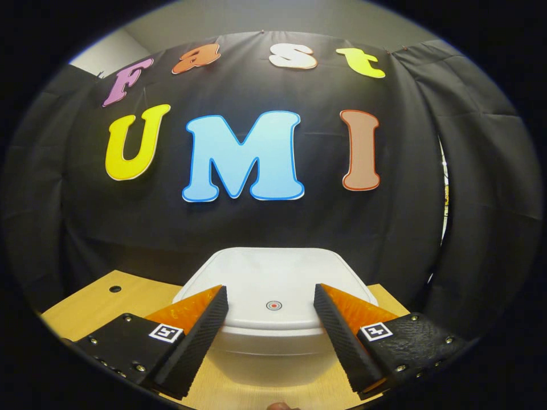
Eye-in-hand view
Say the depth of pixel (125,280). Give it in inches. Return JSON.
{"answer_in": 18.7}
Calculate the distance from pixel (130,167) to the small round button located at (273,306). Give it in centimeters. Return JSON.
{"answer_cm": 61.3}
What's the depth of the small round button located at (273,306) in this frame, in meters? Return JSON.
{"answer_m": 0.142}
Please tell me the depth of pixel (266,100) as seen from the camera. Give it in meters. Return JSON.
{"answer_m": 0.468}
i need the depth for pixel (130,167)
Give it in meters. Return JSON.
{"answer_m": 0.447}
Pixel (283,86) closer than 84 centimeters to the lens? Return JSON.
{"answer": true}
